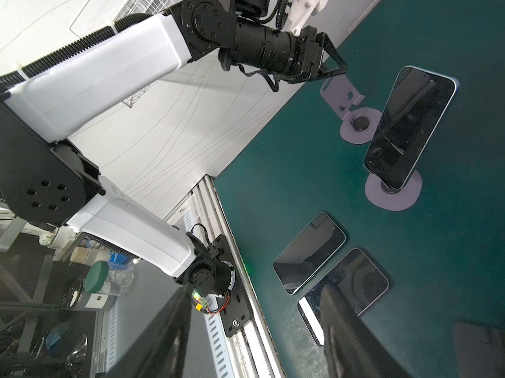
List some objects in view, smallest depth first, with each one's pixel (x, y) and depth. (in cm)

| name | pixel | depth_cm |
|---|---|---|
| black smartphone | [418, 98] | 27.9 |
| black smartphone | [358, 279] | 36.1 |
| purple phone stand | [378, 194] | 40.1 |
| black smartphone | [318, 241] | 42.6 |
| purple phone stand | [359, 126] | 48.0 |
| clear plastic bottle | [100, 278] | 64.3 |

